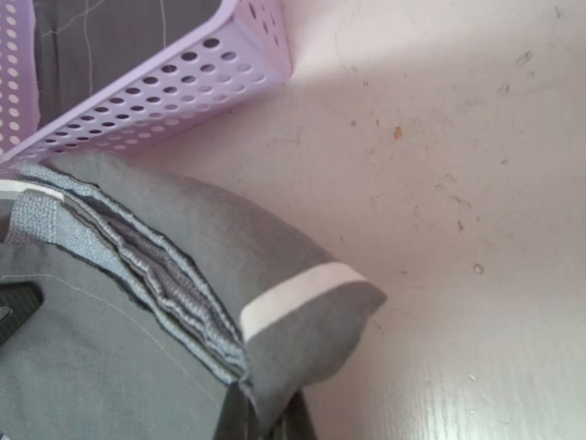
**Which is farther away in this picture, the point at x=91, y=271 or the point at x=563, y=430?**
the point at x=91, y=271

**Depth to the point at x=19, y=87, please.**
35.4 centimeters

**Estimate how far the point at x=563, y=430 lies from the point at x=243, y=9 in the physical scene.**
22.8 centimeters

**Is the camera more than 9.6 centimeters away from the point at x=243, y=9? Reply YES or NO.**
YES

